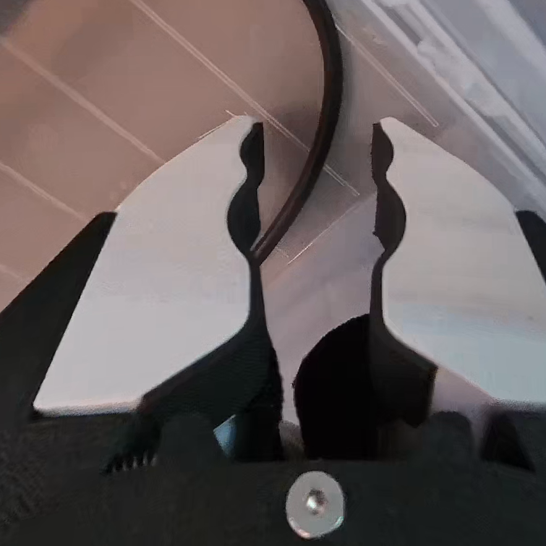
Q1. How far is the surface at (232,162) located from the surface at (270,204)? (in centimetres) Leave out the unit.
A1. 6.3

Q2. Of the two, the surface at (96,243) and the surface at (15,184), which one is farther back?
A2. surface at (15,184)

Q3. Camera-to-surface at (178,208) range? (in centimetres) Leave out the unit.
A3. 9.6

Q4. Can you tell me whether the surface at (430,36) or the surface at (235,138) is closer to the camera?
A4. surface at (430,36)

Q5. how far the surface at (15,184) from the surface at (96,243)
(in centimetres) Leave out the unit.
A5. 9.2

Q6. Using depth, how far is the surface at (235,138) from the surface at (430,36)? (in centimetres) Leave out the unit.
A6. 5.6

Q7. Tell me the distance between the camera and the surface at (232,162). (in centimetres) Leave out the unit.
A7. 10.5

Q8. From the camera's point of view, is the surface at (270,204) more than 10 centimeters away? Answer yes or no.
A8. Yes

